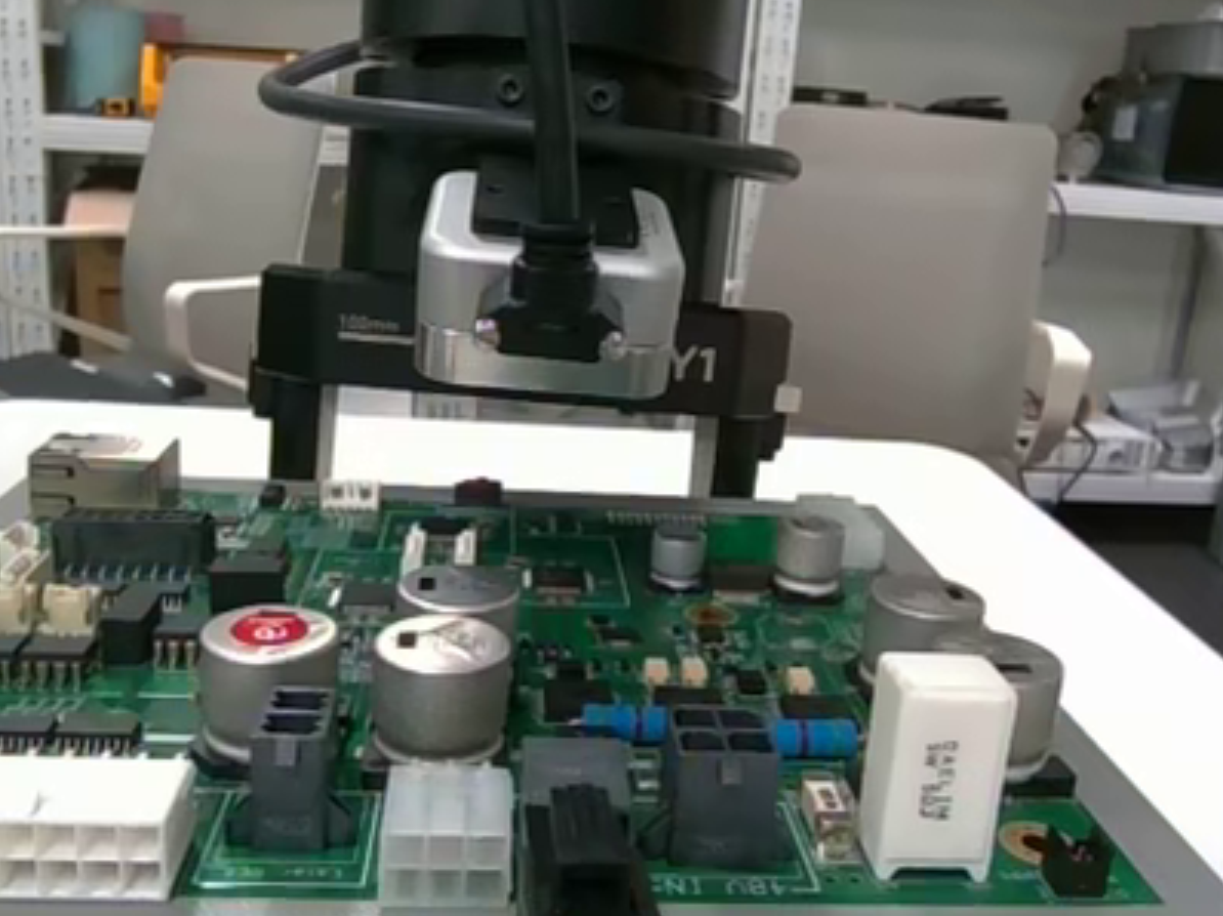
1. Starting at the middle of the photo, does the path to the white block located at 938,745 head away from or towards the left border?
Away from.
2. In photo terms, if a rope tied to the white block located at 938,745 is pulled rightwards, does the white block located at 938,745 move toward the centre or away from the centre?
Away from the centre.
